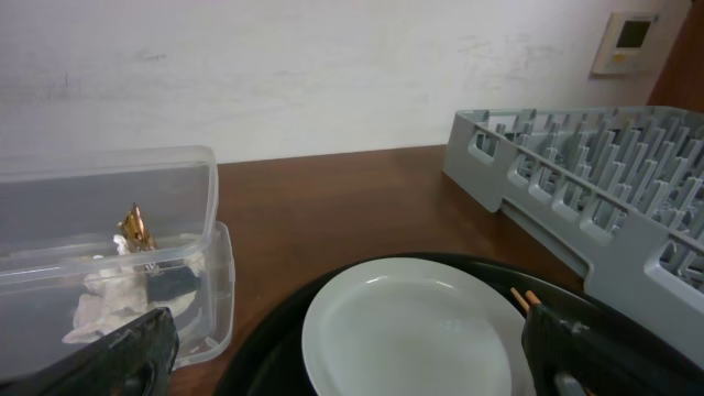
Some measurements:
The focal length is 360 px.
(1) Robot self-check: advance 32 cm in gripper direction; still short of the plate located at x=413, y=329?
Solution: no
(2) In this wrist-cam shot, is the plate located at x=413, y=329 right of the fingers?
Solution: yes
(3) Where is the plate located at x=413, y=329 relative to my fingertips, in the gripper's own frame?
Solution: right by 5.3 cm / down by 16.9 cm / forward by 16.1 cm
